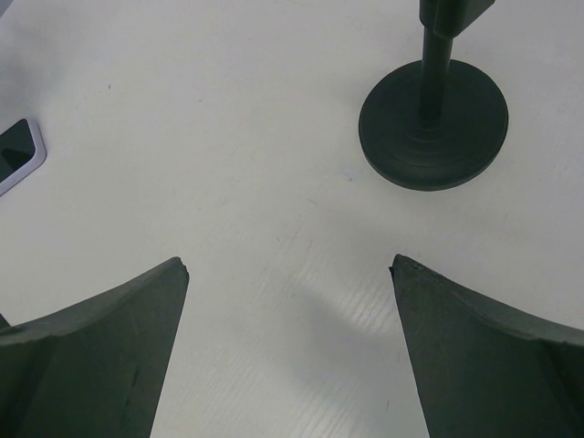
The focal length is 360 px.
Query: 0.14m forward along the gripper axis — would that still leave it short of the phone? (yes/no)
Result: yes
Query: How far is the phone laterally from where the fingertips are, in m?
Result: 0.317m to the left
